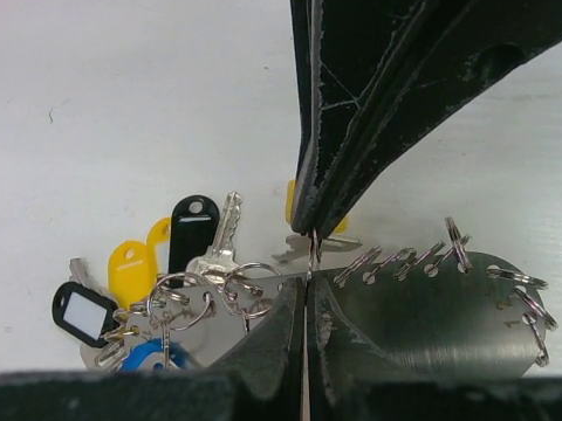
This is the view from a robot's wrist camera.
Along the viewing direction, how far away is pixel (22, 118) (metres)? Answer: About 0.29 metres
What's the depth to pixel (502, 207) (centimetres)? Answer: About 17 centimetres
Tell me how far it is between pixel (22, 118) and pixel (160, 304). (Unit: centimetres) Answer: About 18 centimetres
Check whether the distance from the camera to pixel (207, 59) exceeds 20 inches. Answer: No
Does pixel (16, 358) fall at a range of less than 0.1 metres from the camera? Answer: No
